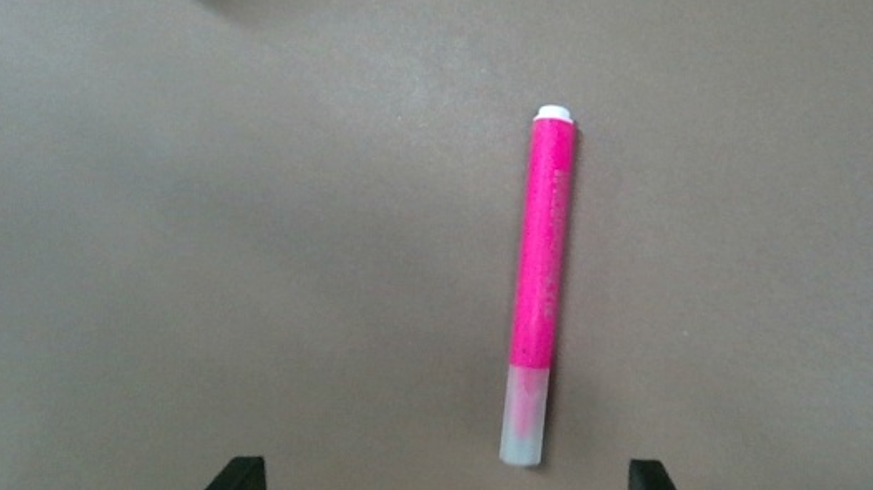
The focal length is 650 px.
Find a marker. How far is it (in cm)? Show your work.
Location: (551, 160)
Edge pixels: (519, 466), (556, 107)
Span in pixels = √((556 - 519)² + (466 - 107)²) = 361 px
True span ≈ 13.5 cm
Distance = focal length × true span / span in pixels = 650 × 13.5 / 361 = 24.3 cm
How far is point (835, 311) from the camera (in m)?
0.217
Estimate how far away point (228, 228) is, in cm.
29.2
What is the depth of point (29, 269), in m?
0.327
